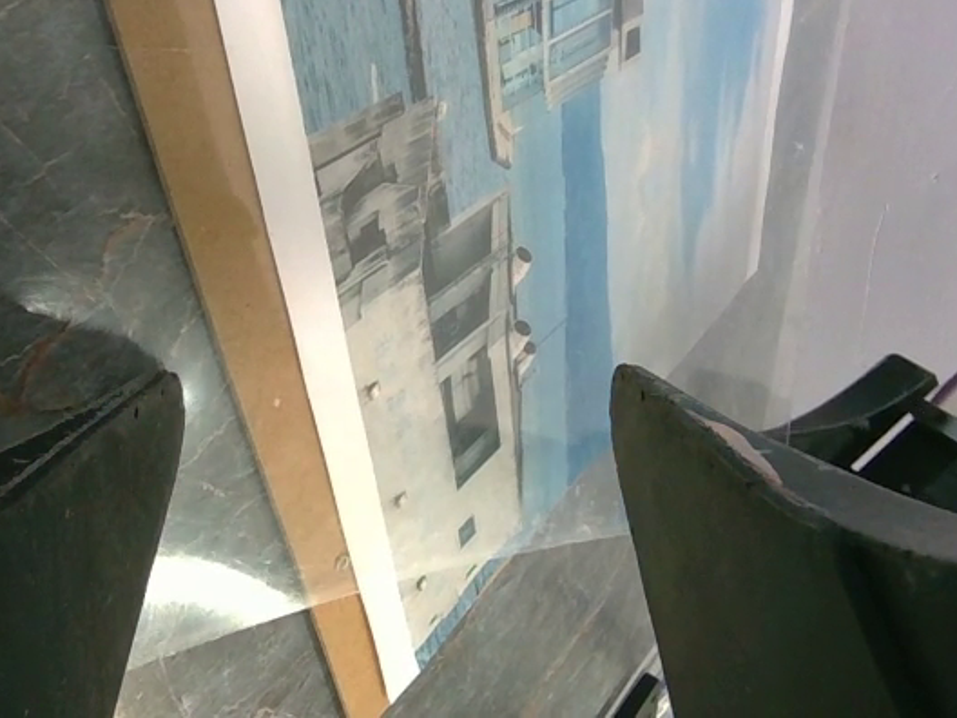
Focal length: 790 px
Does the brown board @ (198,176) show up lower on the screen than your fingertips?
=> no
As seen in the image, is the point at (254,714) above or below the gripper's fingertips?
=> below
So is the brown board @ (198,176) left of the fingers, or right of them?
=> left
